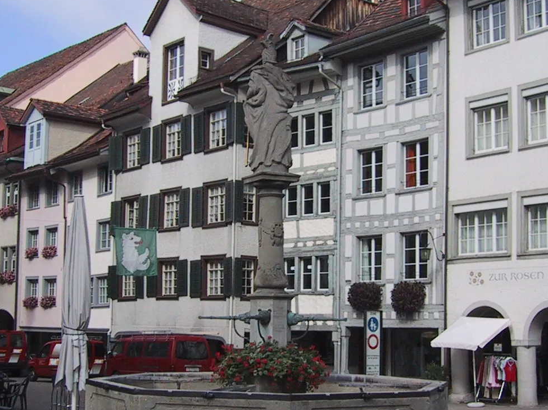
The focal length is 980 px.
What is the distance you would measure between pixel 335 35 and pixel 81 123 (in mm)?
16673

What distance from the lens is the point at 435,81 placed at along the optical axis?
98.5 feet

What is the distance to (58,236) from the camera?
45.8m

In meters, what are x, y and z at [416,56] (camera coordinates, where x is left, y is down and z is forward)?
(-4.49, -4.69, 31.12)

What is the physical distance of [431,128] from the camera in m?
30.1

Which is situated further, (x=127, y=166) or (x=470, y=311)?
(x=127, y=166)

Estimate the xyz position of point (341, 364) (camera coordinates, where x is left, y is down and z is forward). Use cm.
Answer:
(-224, 532, 3251)

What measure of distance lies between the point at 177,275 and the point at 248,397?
28.1 m

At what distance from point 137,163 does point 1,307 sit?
42.7ft

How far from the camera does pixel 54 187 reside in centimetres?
4672

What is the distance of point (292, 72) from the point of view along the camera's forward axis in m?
34.6

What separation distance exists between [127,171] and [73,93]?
13.0m

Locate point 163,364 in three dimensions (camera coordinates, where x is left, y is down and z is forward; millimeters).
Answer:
(3109, 4504, 27488)

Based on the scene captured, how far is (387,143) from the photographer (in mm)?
31617

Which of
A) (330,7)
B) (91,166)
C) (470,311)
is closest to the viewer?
(470,311)

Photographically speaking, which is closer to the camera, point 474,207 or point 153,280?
point 474,207

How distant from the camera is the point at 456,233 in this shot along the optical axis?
29018mm

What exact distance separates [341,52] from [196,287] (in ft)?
35.5

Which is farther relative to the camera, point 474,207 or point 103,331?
point 103,331

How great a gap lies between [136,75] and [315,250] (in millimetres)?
17399

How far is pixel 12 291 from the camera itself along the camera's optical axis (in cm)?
4854

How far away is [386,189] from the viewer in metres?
31.5

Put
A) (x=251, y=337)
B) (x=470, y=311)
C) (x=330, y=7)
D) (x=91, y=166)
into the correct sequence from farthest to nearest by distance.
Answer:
(x=91, y=166) > (x=330, y=7) > (x=470, y=311) > (x=251, y=337)
